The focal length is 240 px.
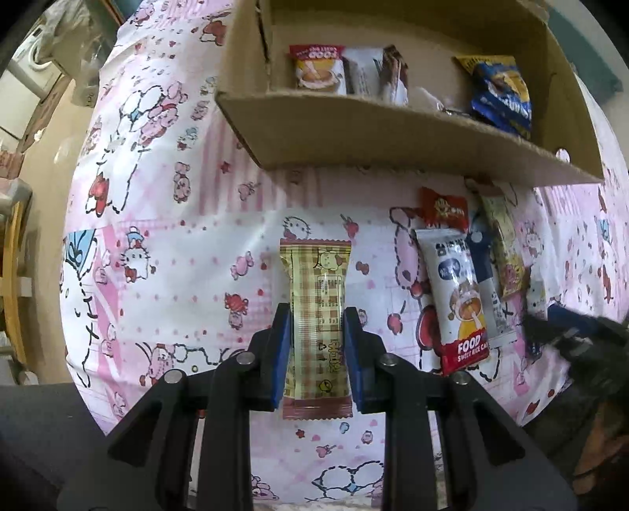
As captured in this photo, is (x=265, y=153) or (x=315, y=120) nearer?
(x=315, y=120)

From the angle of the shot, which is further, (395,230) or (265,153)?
(395,230)

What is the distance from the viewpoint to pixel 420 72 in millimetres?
154

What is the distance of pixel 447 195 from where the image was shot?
15.4 centimetres

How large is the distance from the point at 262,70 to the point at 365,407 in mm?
185

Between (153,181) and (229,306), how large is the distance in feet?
0.345

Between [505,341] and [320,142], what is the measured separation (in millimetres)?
201

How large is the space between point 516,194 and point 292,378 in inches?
9.55

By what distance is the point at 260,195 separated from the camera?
0.489ft

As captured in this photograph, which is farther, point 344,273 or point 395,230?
point 395,230

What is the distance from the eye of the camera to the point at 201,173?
0.478ft

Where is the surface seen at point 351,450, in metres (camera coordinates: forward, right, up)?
(0.118, 0.023, -0.130)

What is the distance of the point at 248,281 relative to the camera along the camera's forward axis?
14.0 cm

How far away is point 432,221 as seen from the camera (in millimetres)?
152

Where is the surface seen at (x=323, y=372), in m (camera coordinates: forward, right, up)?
(0.103, 0.003, -0.056)

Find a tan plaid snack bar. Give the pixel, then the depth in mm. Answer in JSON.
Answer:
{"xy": [316, 283], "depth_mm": 116}

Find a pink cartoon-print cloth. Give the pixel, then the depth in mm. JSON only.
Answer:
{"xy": [165, 243], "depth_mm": 139}

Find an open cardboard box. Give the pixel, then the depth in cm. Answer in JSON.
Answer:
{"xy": [393, 133], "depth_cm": 9.0}

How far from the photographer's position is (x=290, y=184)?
0.497 ft

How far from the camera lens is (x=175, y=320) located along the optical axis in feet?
0.434
